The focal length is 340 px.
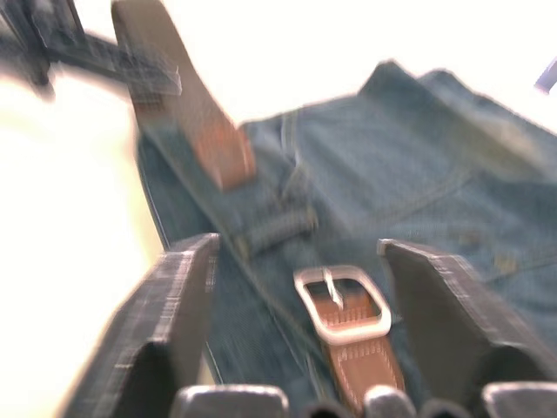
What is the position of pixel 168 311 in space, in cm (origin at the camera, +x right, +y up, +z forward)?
(-2.0, -1.9, 6.2)

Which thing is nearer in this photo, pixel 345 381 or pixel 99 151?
pixel 345 381

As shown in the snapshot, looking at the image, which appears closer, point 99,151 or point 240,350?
point 240,350

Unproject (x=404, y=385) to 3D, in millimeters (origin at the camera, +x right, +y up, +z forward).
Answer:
(59, -83, 160)

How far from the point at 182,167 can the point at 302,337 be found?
13.1 cm

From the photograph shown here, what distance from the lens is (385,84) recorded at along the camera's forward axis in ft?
1.305

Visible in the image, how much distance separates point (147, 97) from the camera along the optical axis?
0.766ft

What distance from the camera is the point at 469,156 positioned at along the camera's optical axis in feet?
1.096

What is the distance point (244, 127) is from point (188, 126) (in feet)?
0.232

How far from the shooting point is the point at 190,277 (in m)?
0.073

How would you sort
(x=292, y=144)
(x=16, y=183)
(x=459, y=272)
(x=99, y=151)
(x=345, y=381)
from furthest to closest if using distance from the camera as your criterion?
(x=292, y=144) > (x=99, y=151) > (x=16, y=183) > (x=345, y=381) > (x=459, y=272)

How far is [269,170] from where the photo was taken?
0.838ft

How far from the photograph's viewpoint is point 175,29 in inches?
9.23

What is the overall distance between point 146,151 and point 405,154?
0.747 feet

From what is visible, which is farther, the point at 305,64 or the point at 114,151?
the point at 305,64

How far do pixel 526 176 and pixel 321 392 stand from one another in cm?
29.2

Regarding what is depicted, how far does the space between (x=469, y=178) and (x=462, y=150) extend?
0.145ft

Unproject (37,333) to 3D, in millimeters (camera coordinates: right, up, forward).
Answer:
(-104, -54, 146)

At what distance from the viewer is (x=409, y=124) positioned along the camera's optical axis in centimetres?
35.9

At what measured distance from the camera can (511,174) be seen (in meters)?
0.318

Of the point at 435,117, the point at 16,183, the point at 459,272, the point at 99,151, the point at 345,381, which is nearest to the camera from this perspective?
the point at 459,272

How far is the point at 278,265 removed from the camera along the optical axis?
196mm

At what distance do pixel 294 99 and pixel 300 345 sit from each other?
0.842ft
